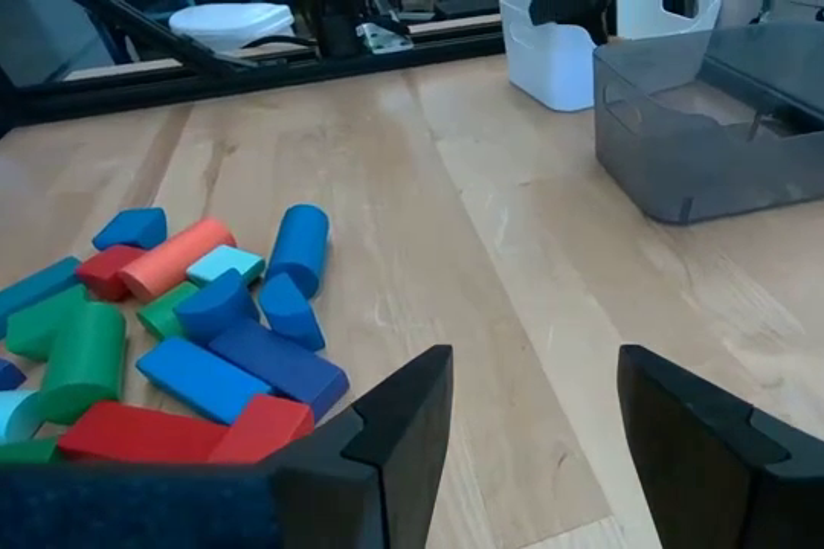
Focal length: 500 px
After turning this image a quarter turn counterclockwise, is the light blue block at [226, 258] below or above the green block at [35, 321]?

above

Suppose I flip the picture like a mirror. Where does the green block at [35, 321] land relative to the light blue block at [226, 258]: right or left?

right

